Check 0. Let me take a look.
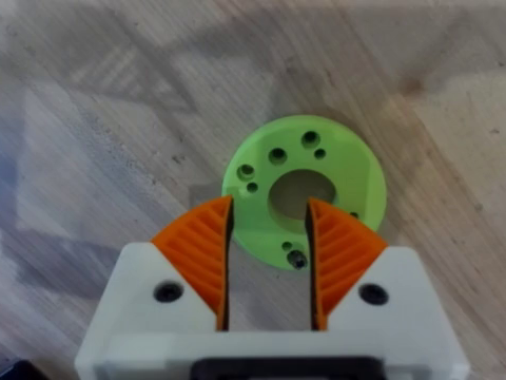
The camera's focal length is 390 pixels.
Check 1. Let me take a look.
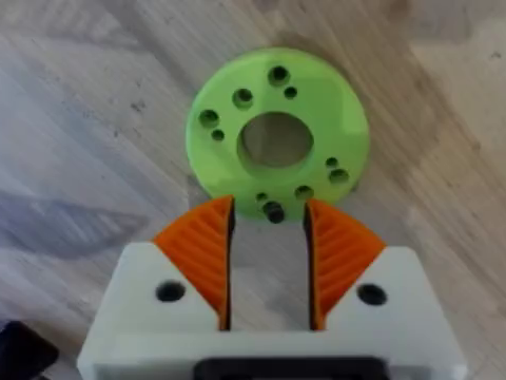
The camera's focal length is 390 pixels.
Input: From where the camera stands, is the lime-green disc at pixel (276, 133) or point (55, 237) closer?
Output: Going with the lime-green disc at pixel (276, 133).
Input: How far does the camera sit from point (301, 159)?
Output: I'd estimate 19.5 centimetres.
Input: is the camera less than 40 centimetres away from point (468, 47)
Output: Yes.
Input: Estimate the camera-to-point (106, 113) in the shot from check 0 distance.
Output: About 22.0 centimetres.
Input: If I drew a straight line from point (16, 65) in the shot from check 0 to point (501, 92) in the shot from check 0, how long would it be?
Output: roughly 26.2 centimetres
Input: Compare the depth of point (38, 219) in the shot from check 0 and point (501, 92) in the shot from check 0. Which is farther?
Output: I'd go with point (38, 219) in the shot from check 0.
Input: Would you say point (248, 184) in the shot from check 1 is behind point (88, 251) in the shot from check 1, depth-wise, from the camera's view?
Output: No.
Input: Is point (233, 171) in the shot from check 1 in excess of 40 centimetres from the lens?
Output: No.
